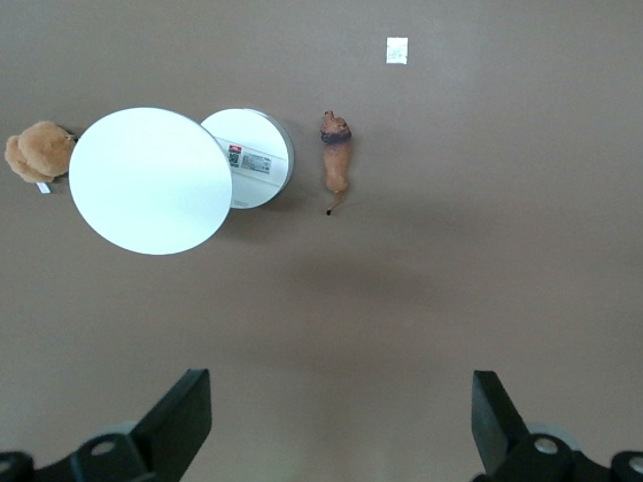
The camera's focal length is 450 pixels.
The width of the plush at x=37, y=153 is 7.9 cm.
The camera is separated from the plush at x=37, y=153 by 51.3 cm.
